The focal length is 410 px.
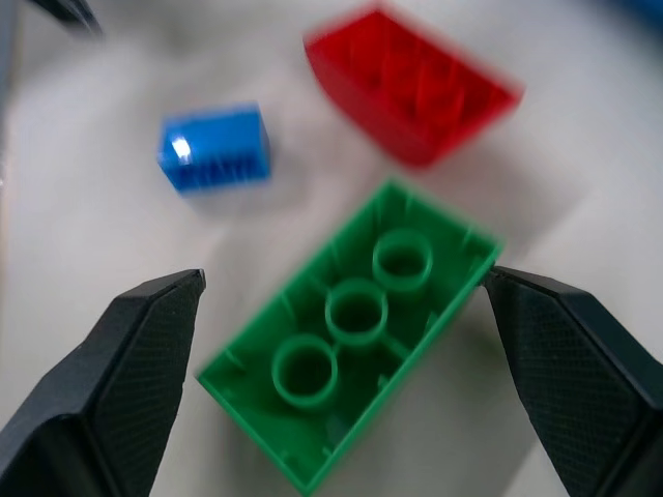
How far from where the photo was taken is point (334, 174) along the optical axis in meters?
0.14

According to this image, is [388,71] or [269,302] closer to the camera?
[269,302]

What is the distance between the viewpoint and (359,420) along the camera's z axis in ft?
0.28

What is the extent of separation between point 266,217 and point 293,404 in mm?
65

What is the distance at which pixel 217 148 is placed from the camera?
4.96 inches

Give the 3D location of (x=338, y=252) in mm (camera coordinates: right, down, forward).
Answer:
(3, 1, 102)

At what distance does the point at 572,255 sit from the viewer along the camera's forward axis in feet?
0.37

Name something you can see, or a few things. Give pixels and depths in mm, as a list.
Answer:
- green block (357,341): 86 mm

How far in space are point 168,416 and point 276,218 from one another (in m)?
0.07

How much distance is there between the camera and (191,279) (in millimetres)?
91

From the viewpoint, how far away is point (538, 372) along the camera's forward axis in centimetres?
7.6

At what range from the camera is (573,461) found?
0.07 meters

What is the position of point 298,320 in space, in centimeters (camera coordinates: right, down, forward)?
(-0.7, 1.8, 10.1)

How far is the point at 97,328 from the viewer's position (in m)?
0.07

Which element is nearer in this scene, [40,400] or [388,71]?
[40,400]

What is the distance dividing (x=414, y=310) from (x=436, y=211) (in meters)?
0.02

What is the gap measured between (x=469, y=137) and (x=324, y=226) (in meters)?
0.05
